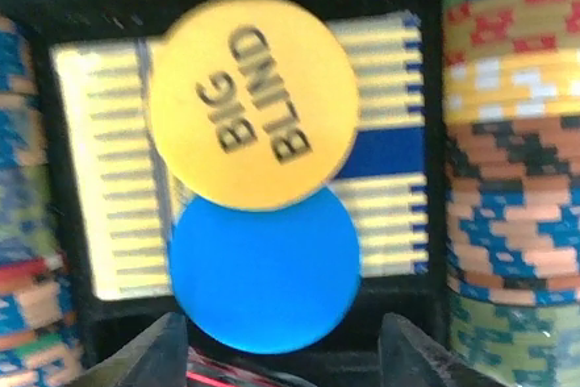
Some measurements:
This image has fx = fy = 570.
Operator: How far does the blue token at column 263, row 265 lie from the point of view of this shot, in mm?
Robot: 147 millimetres
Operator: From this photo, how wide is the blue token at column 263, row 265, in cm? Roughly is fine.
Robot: 5 centimetres
